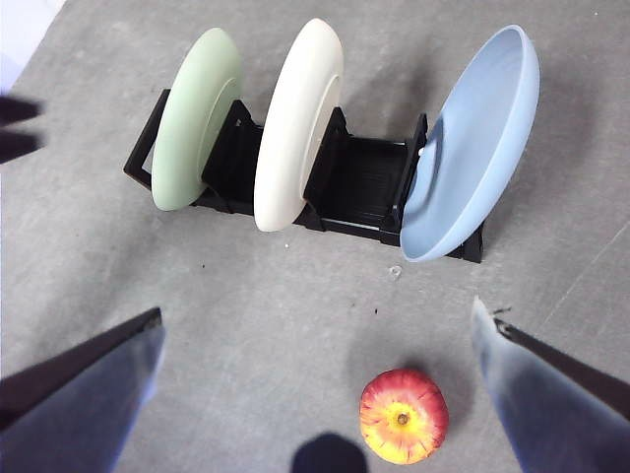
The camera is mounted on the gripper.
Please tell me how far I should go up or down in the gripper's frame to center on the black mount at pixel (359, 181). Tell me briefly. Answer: It's 5.0 cm down.
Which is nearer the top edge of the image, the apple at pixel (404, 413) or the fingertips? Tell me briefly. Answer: The fingertips are closer to the top edge than the apple at pixel (404, 413).
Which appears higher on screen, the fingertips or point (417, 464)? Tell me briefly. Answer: In the photo, the fingertips appear higher than point (417, 464).
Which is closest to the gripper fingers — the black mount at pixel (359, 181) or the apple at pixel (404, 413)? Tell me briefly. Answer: That's the apple.
